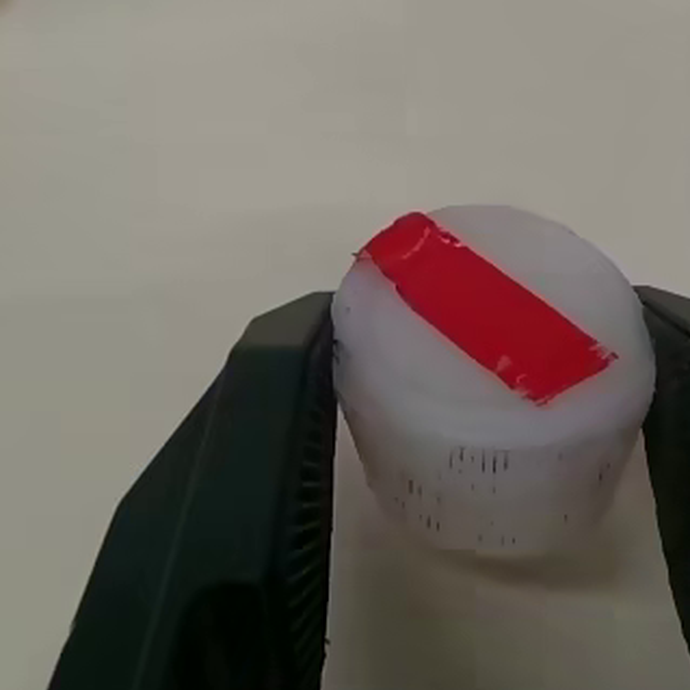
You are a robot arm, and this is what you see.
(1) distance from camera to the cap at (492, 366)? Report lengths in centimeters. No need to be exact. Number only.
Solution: 8
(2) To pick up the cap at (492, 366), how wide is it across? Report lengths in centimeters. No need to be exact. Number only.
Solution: 3
